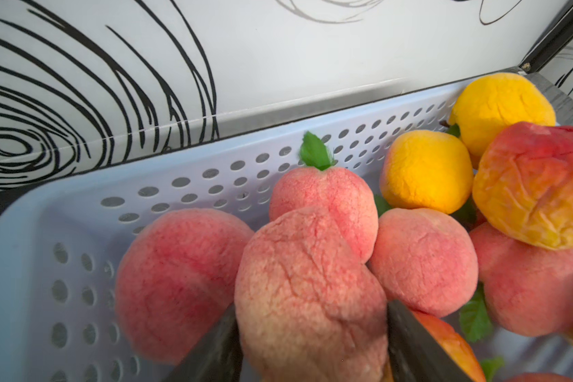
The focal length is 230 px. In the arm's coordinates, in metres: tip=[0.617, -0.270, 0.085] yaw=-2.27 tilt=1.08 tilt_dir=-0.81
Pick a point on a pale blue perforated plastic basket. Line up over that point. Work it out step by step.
Pale blue perforated plastic basket: pixel (95, 202)
Where the gripper would land: (314, 308)
Error right in the image ≈ -0.099 m
Error up in the image ≈ 0.037 m
Image right, in the arm's axes = (cos(yaw), sin(yaw)) = (cos(-2.27), sin(-2.27)) = (-0.644, -0.765)
Image up, in the arm's axes = (-sin(yaw), cos(yaw)) = (0.765, -0.644)
Move = error right · image right + error up · image up = -0.099 · (-0.644, -0.765) + 0.037 · (0.765, -0.644) = (0.092, 0.052) m
Goal = tip + move = (0.617, -0.270) + (0.092, 0.052) = (0.709, -0.218) m
Distance to move = √(0.092² + 0.052²) = 0.106 m
Lined up before moving (within 0.02 m)? 0.106 ≥ 0.02, so no
